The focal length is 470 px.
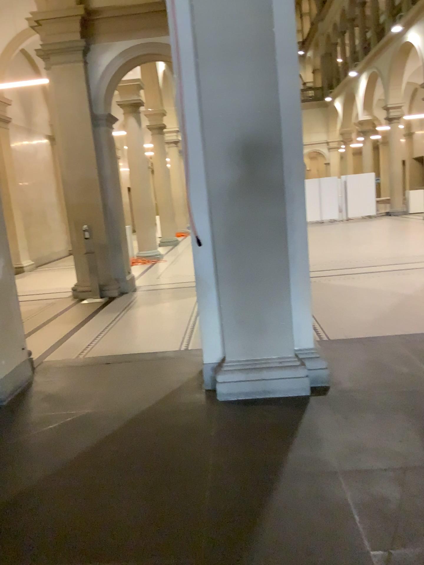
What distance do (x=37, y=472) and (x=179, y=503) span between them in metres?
0.96

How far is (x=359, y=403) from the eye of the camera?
3357 mm

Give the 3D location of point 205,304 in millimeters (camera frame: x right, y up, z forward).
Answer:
(-45, -226, 3758)

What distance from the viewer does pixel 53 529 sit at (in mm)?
2344

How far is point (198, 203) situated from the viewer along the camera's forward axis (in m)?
3.59

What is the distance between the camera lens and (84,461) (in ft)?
9.60

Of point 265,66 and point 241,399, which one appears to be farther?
point 241,399

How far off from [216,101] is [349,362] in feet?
8.02

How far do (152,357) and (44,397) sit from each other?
1130mm

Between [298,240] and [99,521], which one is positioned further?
[298,240]

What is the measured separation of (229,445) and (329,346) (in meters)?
1.90

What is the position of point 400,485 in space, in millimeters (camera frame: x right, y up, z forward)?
(976, -1084, 2432)

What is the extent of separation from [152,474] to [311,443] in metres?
0.98

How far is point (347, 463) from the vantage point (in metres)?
2.66

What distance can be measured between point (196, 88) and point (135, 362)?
2.63 m

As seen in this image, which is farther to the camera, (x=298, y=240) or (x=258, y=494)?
(x=298, y=240)

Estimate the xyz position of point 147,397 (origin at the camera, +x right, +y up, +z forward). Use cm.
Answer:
(-51, -98, 382)

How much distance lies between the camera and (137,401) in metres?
3.74

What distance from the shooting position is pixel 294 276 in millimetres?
3668

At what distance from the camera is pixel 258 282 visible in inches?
141

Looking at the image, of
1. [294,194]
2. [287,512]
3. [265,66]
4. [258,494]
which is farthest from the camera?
[294,194]

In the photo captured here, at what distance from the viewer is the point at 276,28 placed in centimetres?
328

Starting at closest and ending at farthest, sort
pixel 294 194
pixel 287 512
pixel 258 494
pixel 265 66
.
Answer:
pixel 287 512 → pixel 258 494 → pixel 265 66 → pixel 294 194
